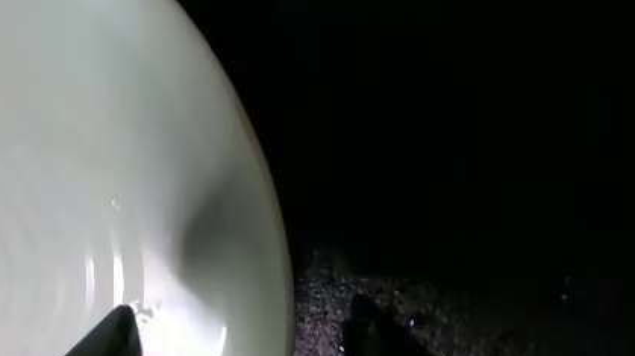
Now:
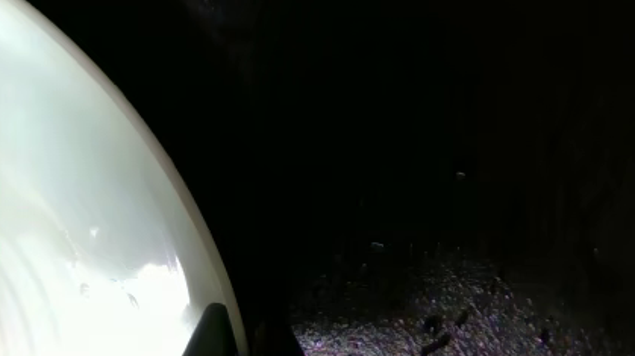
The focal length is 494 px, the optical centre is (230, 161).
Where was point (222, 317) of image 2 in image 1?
on the gripper
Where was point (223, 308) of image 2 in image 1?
on the gripper
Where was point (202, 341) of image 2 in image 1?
on the gripper
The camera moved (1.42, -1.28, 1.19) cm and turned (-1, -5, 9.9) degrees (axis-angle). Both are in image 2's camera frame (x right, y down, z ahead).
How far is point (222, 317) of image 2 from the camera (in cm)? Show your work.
Match in image 1: it moves with the camera, so can't triangulate
Estimated depth ~ 8.6 cm
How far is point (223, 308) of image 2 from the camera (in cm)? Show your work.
Match in image 1: it moves with the camera, so can't triangulate
Estimated depth ~ 9.0 cm
